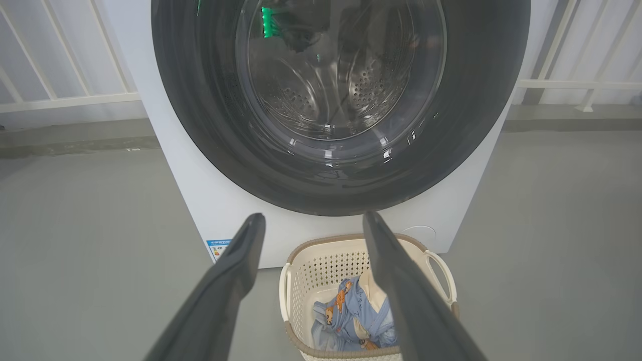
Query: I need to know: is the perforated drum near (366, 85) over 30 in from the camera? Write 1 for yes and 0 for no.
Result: 0
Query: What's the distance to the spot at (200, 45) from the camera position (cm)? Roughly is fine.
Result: 31
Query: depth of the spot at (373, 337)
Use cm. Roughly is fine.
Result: 42
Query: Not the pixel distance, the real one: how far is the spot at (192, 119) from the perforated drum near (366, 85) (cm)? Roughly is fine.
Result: 28
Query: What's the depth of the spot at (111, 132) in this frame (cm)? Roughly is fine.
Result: 103
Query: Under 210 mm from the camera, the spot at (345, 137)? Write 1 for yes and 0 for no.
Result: 0
